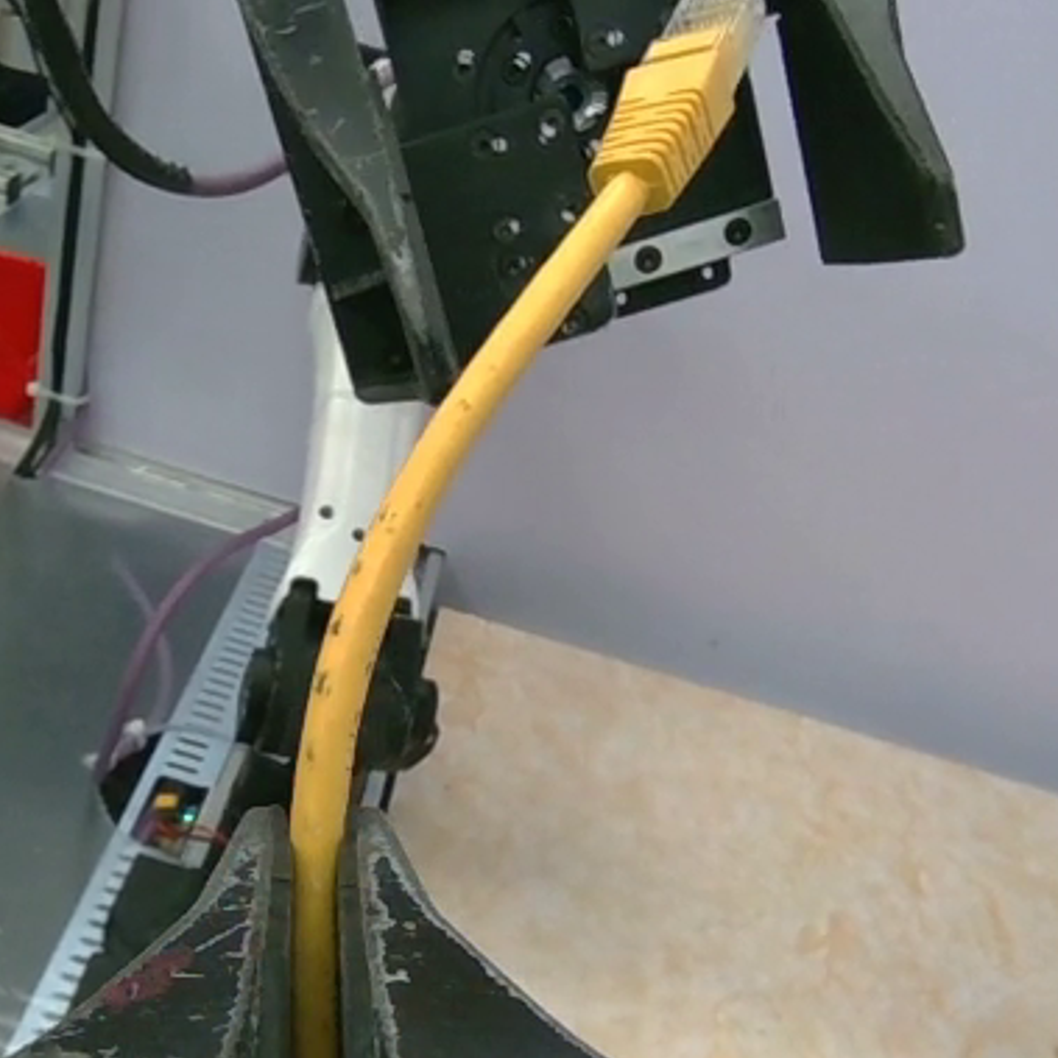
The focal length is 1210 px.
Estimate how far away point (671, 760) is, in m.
0.777
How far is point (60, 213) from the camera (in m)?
0.778
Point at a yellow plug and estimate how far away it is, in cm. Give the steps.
Position in the image: (674, 107)
Edges: (628, 74), (730, 113)
Size in the image = sqrt((730 - 628)^2 + (113 - 74)^2) = 109 px
Real size ≈ 1.5 cm
Distance from the camera = focal length * real size / size in the image = 1210 * 1.5 / 109 = 16.7 cm
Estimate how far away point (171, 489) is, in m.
0.873
